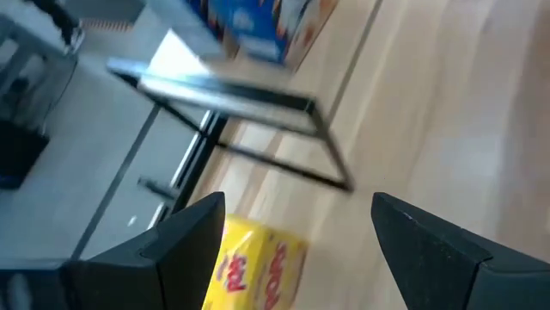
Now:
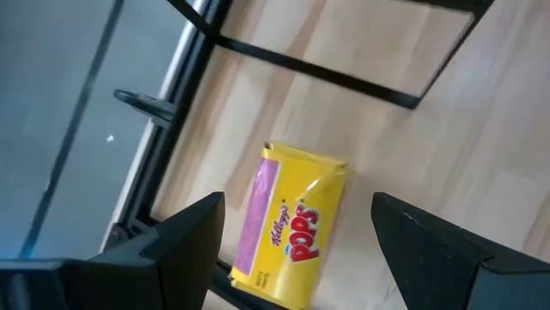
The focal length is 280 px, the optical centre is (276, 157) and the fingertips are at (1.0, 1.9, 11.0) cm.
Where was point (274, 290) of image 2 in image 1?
out of view
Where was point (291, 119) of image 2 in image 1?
[264, 203]
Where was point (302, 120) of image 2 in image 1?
[272, 202]
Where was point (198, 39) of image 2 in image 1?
[202, 142]
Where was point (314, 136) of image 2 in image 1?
[280, 217]
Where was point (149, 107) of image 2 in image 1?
[163, 190]
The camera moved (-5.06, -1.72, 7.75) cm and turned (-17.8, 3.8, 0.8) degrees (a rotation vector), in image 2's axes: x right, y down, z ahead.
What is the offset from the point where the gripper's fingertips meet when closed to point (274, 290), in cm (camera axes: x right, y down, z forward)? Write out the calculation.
Match in image 1: out of view, so can't triangulate
Depth ≈ 12.4 cm
Right of the camera = (x − centre x) × depth ÷ focal length = (274 − 276) × 12.4 ÷ 280 = -0.1 cm
Down from the camera = (y − centre y) × depth ÷ focal length = (290 − 157) × 12.4 ÷ 280 = 5.9 cm
Offset = (right, down, depth) − fingertips = (-0.1, 5.9, 12.4) − (1.0, 1.9, 11.0) = (-1.1, 4.0, 1.4) cm
Between the fingers? no
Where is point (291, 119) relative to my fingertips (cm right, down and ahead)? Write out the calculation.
Match in image 1: (264, 203)
Lens distortion: small
With the camera's turn undone = (264, 203) rotated by (17.8, -3.8, -0.8) degrees = (245, 116)
Parallax in x = 245 − 291 = -46 px
Pixels from centre = 245 − 276 = -31 px
Depth = (focal length × move right − pixels from centre × move ahead) ÷ parallax = (280 × (-5.06) − (-31) × 7.75) ÷ (-46) = (-1416.8 − (-240.25)) ÷ (-46) = -1176.55 ÷ (-46) = 25.6 cm
Right of the camera = (x − centre x) × depth ÷ focal length = (291 − 276) × 25.6 ÷ 280 = 1.4 cm
Down from the camera = (y − centre y) × depth ÷ focal length = (119 − 157) × 25.6 ÷ 280 = -3.5 cm
Offset = (right, down, depth) − fingertips = (1.4, -3.5, 25.6) − (1.0, 1.9, 11.0) = (0.4, -5.4, 14.6) cm
Between the fingers? no
